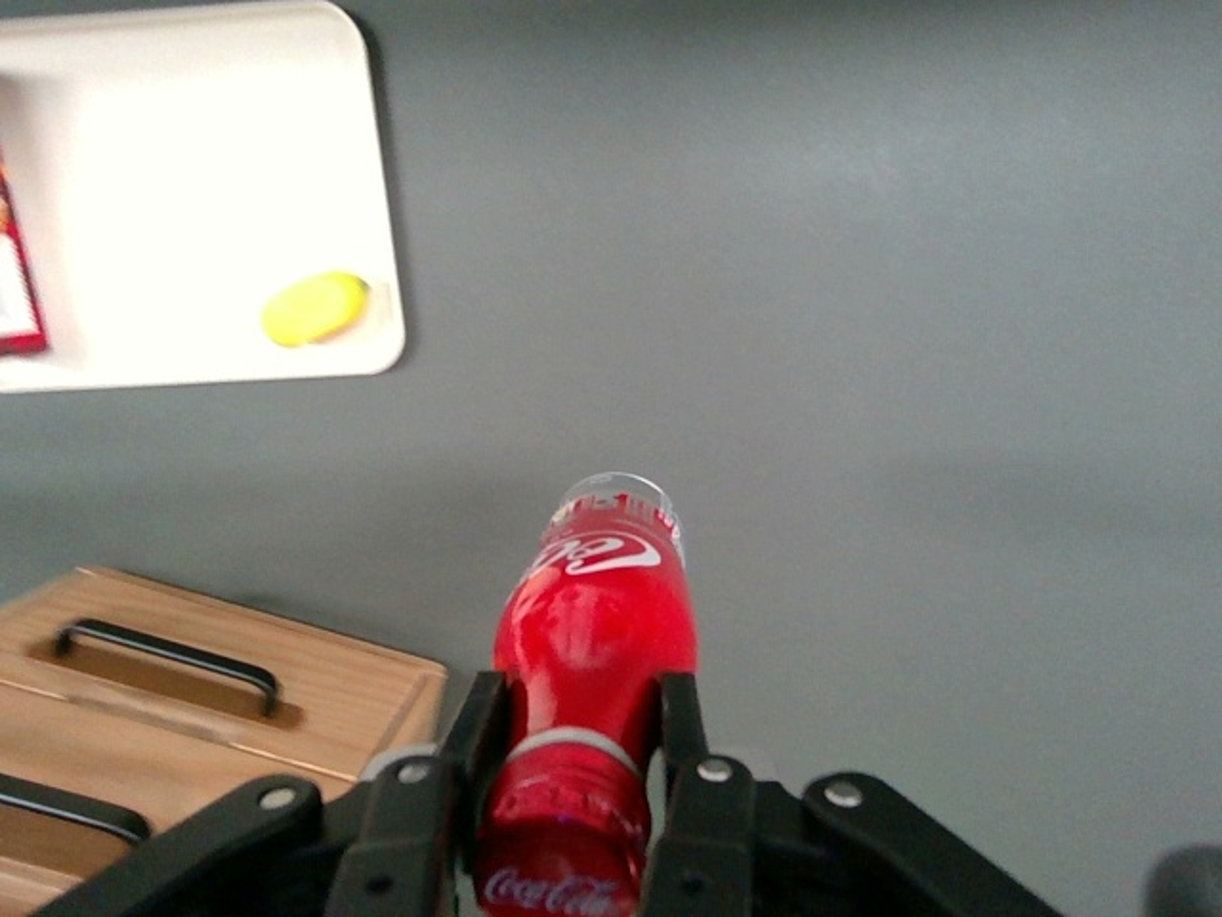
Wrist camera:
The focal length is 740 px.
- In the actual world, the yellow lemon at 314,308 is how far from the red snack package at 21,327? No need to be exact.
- About 0.23 m.
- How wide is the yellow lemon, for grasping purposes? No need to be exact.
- About 0.05 m.
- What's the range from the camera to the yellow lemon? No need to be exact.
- About 0.55 m.
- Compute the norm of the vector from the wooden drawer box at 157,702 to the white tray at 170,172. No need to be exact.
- About 0.40 m.
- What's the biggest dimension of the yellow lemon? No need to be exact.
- About 0.09 m.
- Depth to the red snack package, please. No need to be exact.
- About 0.56 m.
